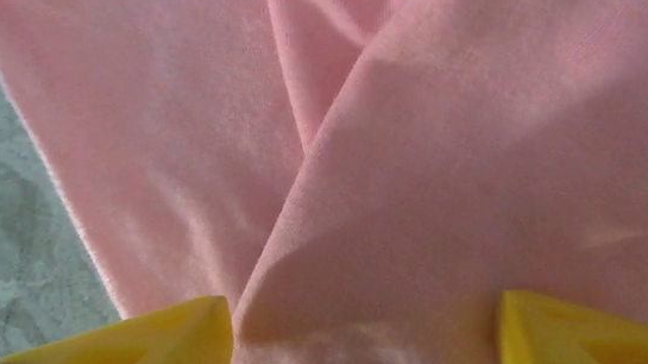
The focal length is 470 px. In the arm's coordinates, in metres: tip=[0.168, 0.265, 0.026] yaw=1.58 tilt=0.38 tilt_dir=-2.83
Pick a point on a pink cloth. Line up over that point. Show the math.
Pink cloth: at (354, 94)
Where the gripper would land: (363, 315)
Gap right in the picture ~ -0.001 m
Gap up in the picture ~ 0.044 m
Picture right, in the arm's axes = (cos(yaw), sin(yaw)) = (cos(1.58), sin(1.58)) = (-0.009, 1.000)
Picture up, in the arm's axes = (-sin(yaw), cos(yaw)) = (-1.000, -0.009)
Move = gap right * picture right + gap up * picture up = -0.001 * (-0.009, 1.000) + 0.044 * (-1.000, -0.009) = (-0.044, -0.001) m
New position = tip + move = (0.168, 0.265) + (-0.044, -0.001) = (0.124, 0.264) m
Length of the move = sqrt((-0.044)**2 + (-0.001)**2) = 0.044 m
Lined up before the move (within 0.02 m)? 0.044 >= 0.02, so no
